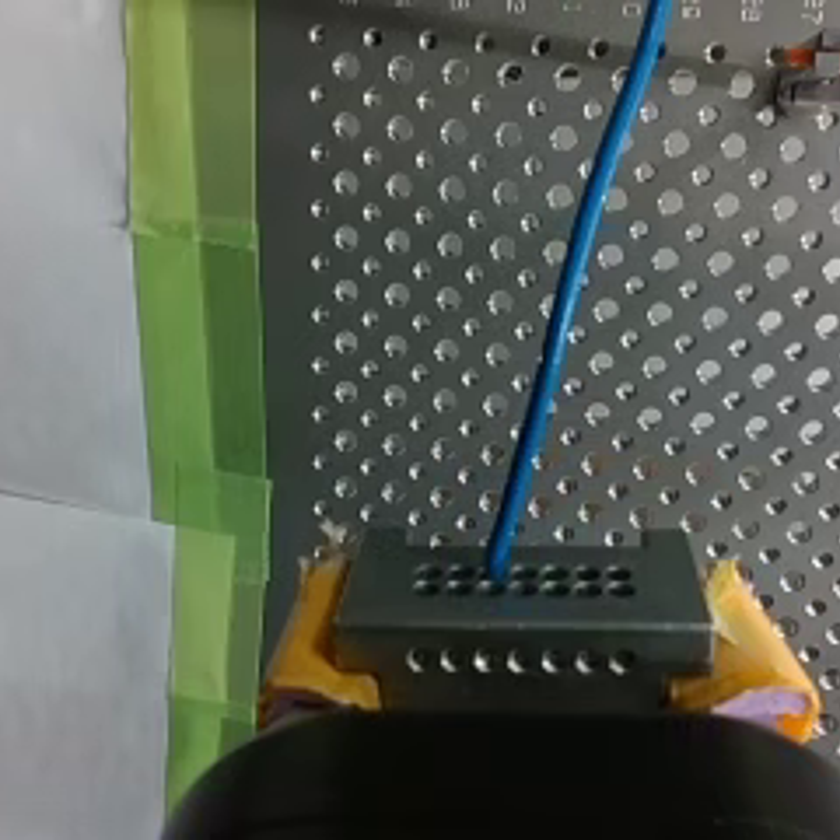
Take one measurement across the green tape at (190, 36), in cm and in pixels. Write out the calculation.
True size ≈ 4.9 cm
Opposite edges: (147, 400), (262, 397)
Size in the image = √((262 − 147)² + (400 − 397)²) = 115 px
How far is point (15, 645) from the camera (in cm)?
48.1
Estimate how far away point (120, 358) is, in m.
0.426
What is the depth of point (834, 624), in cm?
41.5
